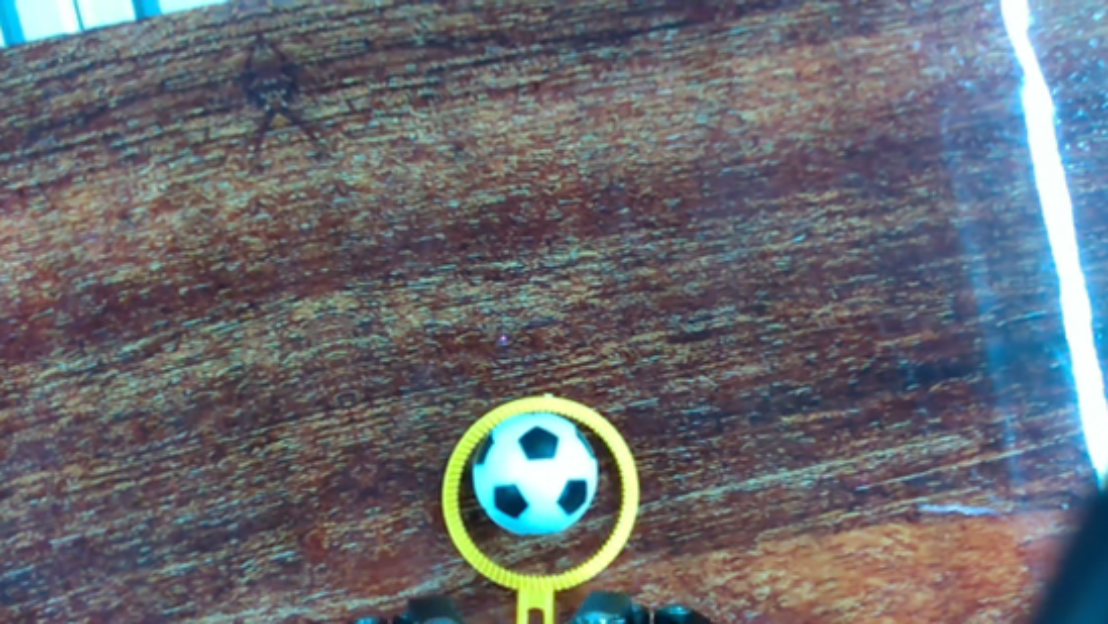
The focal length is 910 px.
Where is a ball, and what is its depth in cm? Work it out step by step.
Pixel: (531, 461)
Edge pixels: (473, 473), (598, 473)
Size in pixels = 598 − 473 = 125 px
Actual size ≈ 3.4 cm
Depth = focal length × actual size ÷ size in pixels = 910 × 3.4 ÷ 125 = 24.8 cm
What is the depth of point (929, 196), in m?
0.280
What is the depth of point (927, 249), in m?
0.281
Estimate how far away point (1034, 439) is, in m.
0.286
